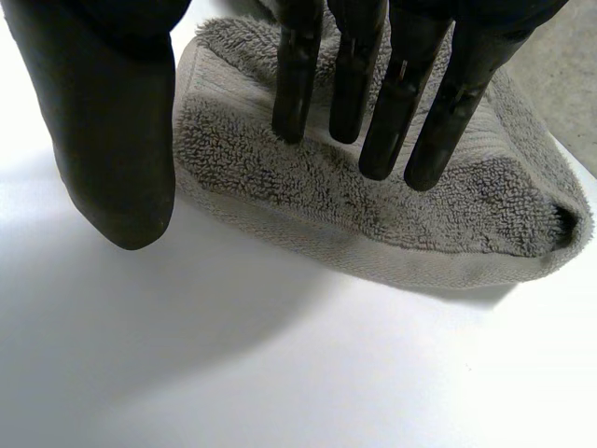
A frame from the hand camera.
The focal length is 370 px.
(1) How far does point (x=591, y=194) lie from the point of view of this shot?
A. 51.1 centimeters
B. 81.2 centimeters
C. 128.8 centimeters
Solution: A
(2) Tell me the distance from the viewpoint to point (x=531, y=78).
A. 33.4 centimeters
B. 59.6 centimeters
Solution: B
(3) Straight-line distance, point (x=575, y=153) to point (x=544, y=117)?
A. 11.8 centimeters
B. 7.5 centimeters
Solution: B
(4) Can you tell how far point (x=544, y=117) is from the camera?
A. 38.9 centimeters
B. 16.8 centimeters
C. 59.3 centimeters
D. 25.6 centimeters
Solution: C
(5) Let me check the distance from point (x=542, y=84) to point (x=531, y=78).
Solution: 1.9 centimeters
(6) What distance separates point (x=534, y=50) from the camera?
A. 122.8 centimeters
B. 58.6 centimeters
Solution: B
